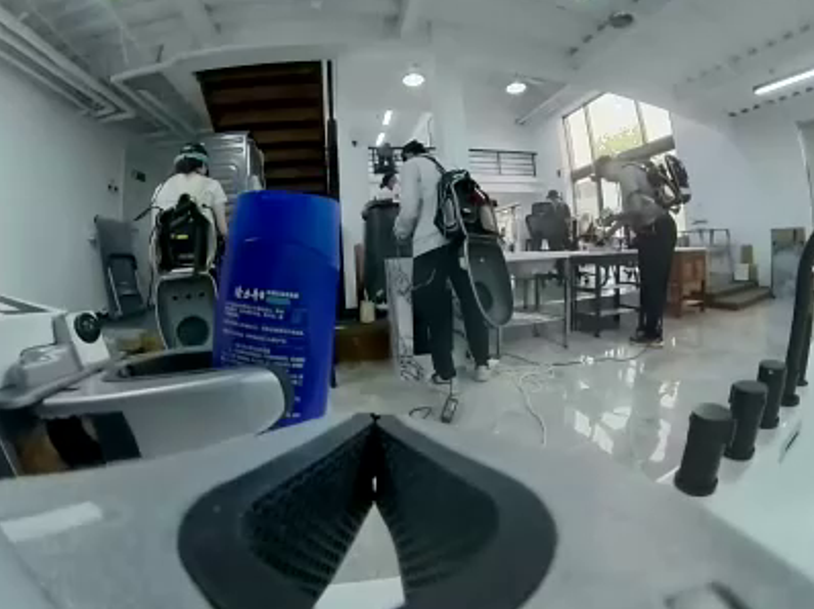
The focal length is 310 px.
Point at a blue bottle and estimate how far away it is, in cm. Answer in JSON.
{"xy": [277, 299], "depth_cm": 12.8}
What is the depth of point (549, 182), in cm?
536.1
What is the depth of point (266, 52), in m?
2.30
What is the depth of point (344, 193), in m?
2.68
